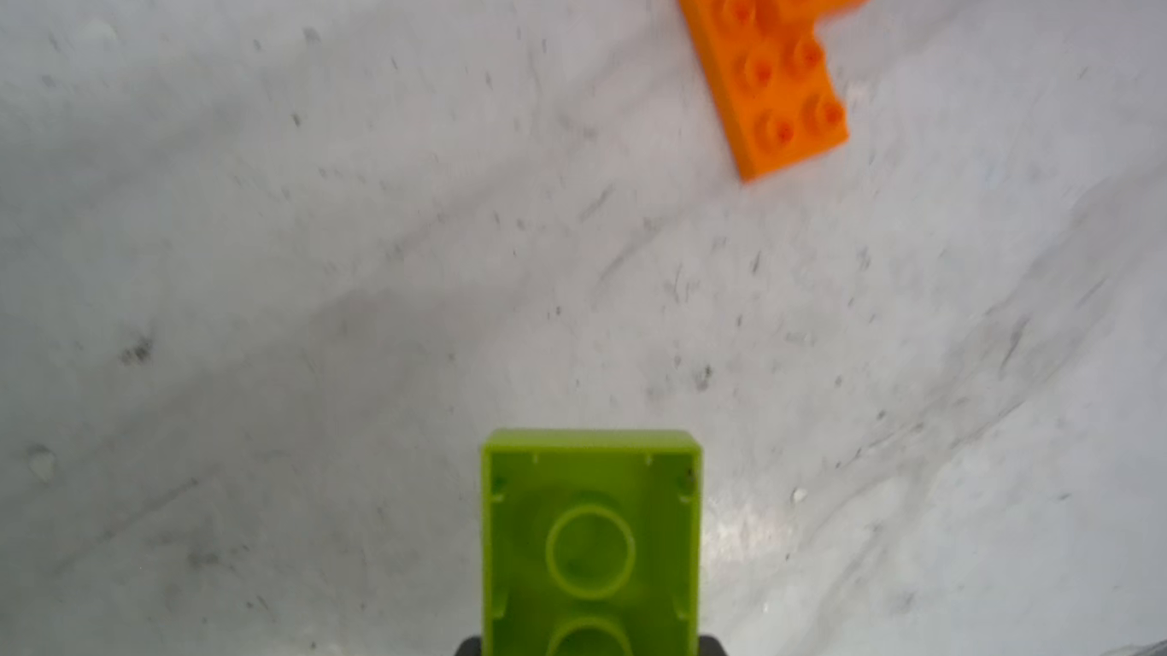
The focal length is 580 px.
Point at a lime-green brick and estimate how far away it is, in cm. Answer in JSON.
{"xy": [589, 498], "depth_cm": 8.0}
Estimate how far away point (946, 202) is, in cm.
17.3
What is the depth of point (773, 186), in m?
0.16
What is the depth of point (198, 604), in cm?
13.2
